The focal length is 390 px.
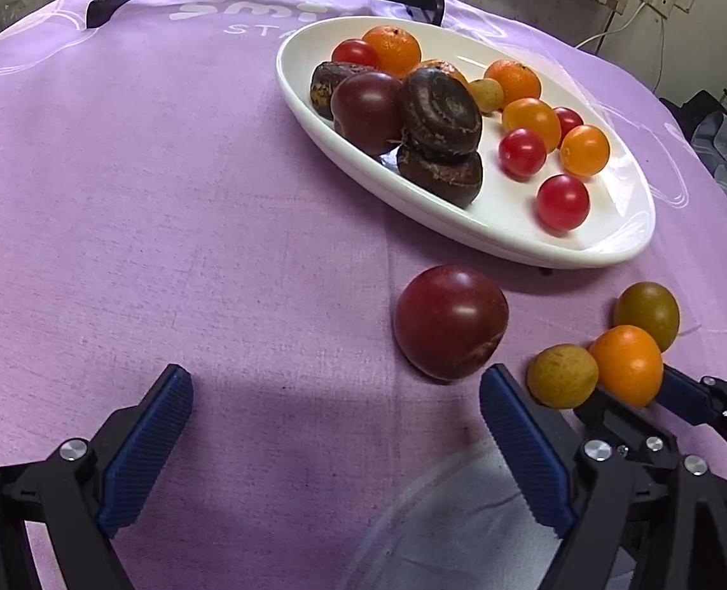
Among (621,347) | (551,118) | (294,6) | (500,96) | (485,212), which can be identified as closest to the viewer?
(621,347)

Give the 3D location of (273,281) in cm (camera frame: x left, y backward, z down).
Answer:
(3.4, -14.5, -0.5)

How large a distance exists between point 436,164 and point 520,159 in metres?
0.069

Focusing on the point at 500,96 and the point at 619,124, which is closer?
the point at 500,96

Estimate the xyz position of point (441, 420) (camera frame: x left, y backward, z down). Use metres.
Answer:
(-0.028, -0.132, 0.045)

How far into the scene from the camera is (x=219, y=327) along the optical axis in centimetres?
13.1

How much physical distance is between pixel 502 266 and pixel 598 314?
0.203 feet

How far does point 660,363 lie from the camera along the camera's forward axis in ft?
0.437

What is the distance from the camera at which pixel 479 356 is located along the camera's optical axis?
127 mm

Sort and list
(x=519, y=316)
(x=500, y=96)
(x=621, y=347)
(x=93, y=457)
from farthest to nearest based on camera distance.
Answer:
(x=500, y=96)
(x=519, y=316)
(x=621, y=347)
(x=93, y=457)

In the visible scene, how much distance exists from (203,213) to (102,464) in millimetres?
116

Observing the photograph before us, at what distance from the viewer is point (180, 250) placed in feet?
0.467

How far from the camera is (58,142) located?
0.153 m

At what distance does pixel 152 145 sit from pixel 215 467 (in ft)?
0.511

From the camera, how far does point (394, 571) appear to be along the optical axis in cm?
10.1

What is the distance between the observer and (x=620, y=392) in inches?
5.17

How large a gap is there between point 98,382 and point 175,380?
1.41 inches

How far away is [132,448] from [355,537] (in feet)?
0.236

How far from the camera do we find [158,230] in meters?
0.144

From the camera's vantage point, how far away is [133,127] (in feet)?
0.561

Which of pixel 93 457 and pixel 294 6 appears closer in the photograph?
pixel 93 457

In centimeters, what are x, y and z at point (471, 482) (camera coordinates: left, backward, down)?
(-3.8, -12.2, 6.6)

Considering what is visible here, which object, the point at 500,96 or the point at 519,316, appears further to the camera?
the point at 500,96
